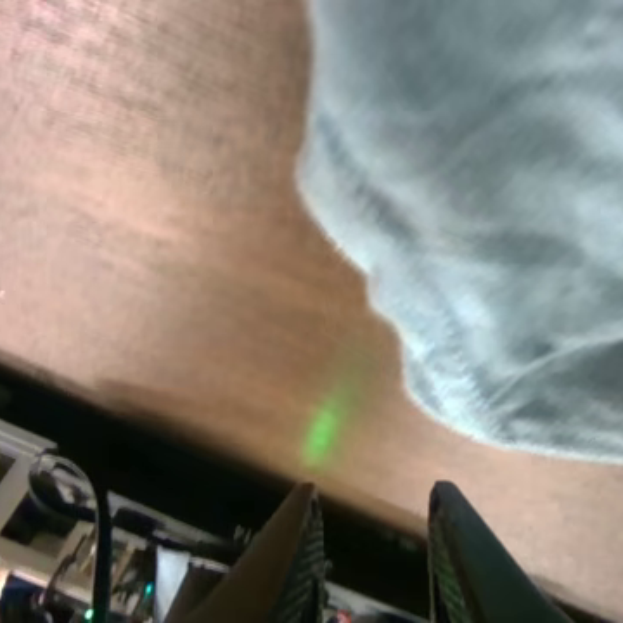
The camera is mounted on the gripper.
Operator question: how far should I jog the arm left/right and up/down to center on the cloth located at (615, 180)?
right 1.4 inches and up 2.1 inches
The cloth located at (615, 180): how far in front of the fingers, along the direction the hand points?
0.4 inches
